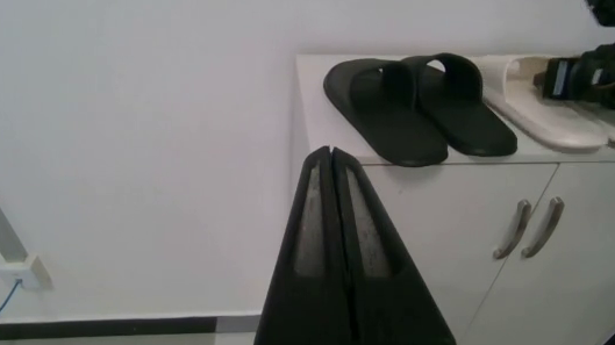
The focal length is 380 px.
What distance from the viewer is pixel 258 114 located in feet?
1.714

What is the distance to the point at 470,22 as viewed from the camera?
49.0 centimetres

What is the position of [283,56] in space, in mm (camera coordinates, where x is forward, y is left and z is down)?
(483, 32, -148)

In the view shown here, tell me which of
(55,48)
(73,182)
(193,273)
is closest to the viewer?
(55,48)

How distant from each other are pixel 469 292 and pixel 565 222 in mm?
124

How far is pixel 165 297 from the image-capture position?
730 millimetres

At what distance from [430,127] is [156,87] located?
1.149ft

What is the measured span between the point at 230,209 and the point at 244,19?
0.972 feet

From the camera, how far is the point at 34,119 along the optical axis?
19.37 inches

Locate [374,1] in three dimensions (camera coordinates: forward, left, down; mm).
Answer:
(461, -81, -207)

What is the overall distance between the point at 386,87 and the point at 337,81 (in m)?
0.048

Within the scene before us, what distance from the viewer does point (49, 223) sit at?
594 millimetres

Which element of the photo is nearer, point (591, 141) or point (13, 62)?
point (591, 141)

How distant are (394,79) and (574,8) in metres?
0.328

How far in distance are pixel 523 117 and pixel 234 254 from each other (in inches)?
19.97

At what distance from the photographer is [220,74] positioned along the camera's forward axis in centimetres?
48.7

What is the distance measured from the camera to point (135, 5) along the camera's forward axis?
0.432 m

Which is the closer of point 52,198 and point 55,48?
point 55,48

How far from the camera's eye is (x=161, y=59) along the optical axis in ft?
1.535

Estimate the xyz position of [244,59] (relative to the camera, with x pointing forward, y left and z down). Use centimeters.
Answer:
(48.0, 8.0, -14.3)

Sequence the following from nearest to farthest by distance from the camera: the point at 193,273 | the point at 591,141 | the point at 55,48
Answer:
the point at 591,141 < the point at 55,48 < the point at 193,273

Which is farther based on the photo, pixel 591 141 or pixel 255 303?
pixel 255 303

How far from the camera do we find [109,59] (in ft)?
1.512
